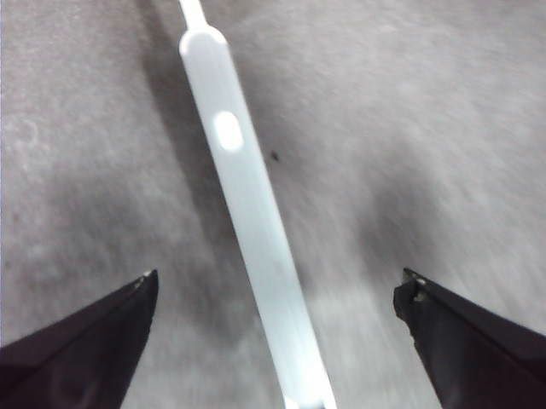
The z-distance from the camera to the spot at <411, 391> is one hundred sixty-one millimetres.
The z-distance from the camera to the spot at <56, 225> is one hundred sixty-three millimetres.
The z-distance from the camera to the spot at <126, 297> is one hundred nine millimetres.
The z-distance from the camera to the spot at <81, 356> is eighty-eight millimetres.
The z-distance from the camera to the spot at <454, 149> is one hundred seventy-eight millimetres.
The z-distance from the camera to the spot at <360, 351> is one hundred sixty-two millimetres.
